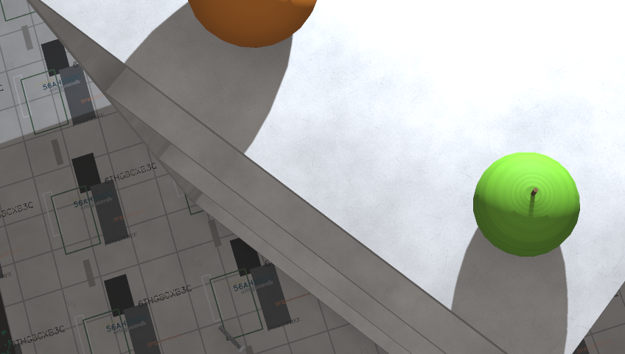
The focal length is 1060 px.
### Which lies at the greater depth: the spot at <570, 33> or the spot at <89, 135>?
Looks like the spot at <89, 135>.

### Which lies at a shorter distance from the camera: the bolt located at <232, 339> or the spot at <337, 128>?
Closer: the spot at <337, 128>

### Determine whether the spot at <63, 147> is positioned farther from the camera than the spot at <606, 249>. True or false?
true

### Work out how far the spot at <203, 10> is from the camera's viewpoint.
63.0cm.

